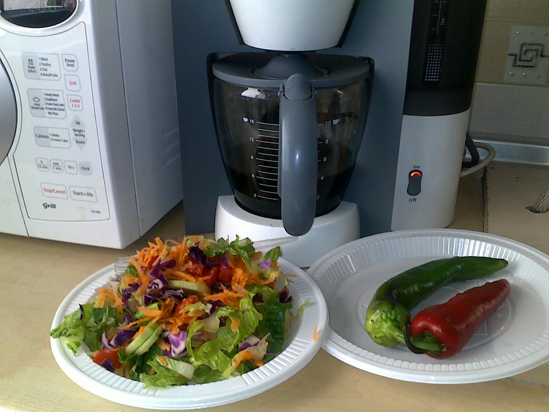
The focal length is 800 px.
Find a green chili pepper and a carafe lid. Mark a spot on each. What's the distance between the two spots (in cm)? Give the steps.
Green chili pepper: at (416, 292), depth ≈ 65.3 cm
Carafe lid: at (290, 66), depth ≈ 66.0 cm
Offset across the image ≈ 21.1 cm
Depth offset = 66.0 − 65.3 = 0.7 cm
Distance = √(offset across the image² + depth offset²) = √(21.1² + 0.7²) = 21.1 cm
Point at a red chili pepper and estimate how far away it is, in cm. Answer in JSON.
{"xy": [458, 317], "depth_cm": 60.8}
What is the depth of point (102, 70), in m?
0.638
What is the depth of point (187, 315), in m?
0.583
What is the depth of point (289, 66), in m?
0.660
